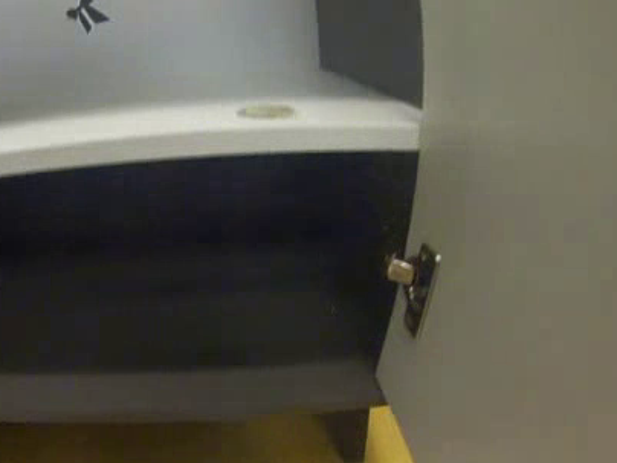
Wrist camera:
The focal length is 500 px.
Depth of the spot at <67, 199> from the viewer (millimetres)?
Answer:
483
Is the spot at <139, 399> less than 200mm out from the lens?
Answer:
No
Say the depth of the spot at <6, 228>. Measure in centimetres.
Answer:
47.3
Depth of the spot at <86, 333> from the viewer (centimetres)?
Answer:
35.7
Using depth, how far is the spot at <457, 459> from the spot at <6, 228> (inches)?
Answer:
20.1
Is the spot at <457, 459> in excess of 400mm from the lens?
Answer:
No
